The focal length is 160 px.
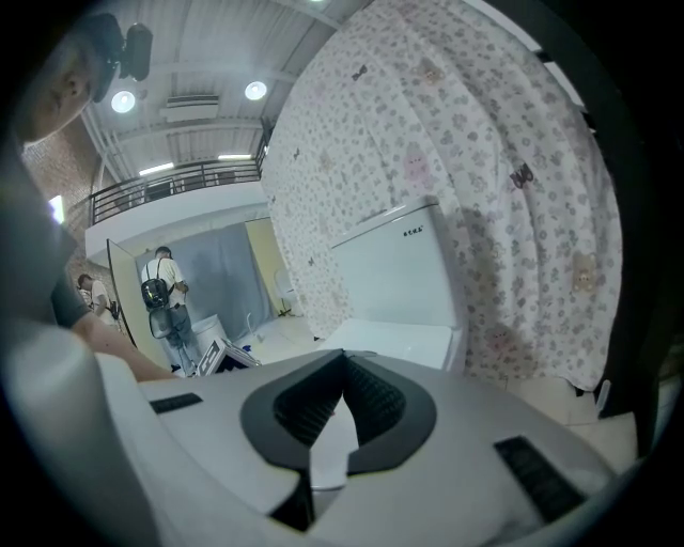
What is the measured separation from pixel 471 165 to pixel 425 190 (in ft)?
0.551

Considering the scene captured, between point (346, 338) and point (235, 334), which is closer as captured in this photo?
point (346, 338)

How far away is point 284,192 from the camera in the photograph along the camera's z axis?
44.53 inches

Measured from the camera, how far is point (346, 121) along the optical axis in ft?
1.838

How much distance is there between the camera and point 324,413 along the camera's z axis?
82mm

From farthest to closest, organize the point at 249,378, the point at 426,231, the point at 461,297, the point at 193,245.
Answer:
the point at 193,245
the point at 461,297
the point at 426,231
the point at 249,378

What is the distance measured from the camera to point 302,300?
149.2cm

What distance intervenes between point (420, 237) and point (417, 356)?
0.248m

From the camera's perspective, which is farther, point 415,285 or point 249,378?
point 415,285

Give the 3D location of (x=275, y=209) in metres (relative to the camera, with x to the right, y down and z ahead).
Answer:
(-0.612, -0.541, 1.333)

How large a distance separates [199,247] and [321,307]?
2182mm

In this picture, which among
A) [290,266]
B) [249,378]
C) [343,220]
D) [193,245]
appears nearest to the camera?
[249,378]

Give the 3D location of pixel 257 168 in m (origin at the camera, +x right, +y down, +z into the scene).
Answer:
(-2.138, -2.525, 3.314)

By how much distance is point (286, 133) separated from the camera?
2.854 ft

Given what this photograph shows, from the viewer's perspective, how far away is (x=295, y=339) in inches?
61.78

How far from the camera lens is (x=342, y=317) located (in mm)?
1091

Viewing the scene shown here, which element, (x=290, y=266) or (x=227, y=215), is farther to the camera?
(x=227, y=215)

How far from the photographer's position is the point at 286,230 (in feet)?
4.212

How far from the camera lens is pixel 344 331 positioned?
0.502 metres

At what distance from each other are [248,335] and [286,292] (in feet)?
2.846

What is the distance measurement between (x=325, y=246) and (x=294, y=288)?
30.28 inches

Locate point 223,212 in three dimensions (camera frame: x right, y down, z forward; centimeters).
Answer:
(-245.4, -119.4, 275.6)

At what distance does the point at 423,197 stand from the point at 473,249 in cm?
27.5
